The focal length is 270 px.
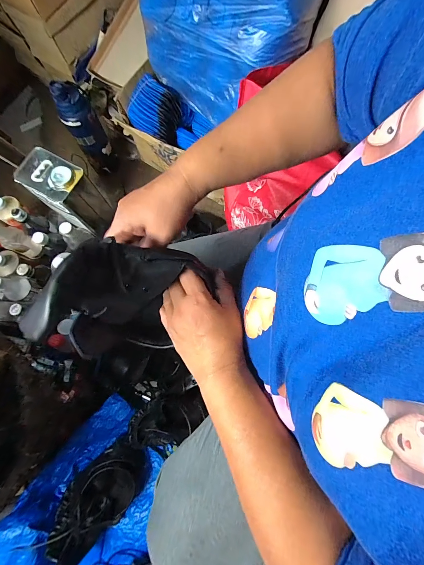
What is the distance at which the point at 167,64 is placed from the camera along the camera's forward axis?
2.060ft

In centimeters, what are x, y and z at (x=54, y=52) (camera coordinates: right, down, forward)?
(-43.5, -63.6, 74.3)

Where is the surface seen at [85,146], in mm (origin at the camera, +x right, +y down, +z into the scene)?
(-370, -397, 786)

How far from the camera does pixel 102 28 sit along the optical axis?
30.41 inches

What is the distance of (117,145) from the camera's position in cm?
90.2

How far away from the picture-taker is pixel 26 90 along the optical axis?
0.99 m

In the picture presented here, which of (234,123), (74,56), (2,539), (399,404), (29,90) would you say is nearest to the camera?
(399,404)

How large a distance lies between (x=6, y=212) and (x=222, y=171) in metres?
0.78

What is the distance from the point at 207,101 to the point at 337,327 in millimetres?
639

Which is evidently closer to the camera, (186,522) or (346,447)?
(346,447)

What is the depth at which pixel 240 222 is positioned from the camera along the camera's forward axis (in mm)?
679

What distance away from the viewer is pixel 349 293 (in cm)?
17.1

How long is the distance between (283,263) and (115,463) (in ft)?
2.29

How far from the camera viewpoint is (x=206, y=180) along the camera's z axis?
0.893 ft

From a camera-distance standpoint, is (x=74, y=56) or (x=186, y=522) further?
(x=74, y=56)

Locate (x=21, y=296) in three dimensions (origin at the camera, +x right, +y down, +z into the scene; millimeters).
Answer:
(-528, 38, 745)

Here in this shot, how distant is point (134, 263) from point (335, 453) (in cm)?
22.0

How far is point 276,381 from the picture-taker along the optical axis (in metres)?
0.24

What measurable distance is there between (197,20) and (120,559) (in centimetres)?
122.2

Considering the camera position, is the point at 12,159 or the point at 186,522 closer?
the point at 186,522

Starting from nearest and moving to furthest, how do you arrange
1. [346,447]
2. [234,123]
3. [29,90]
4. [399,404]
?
[399,404] < [346,447] < [234,123] < [29,90]

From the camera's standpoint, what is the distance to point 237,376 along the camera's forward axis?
26.7 centimetres

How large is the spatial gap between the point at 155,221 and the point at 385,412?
23.6 centimetres
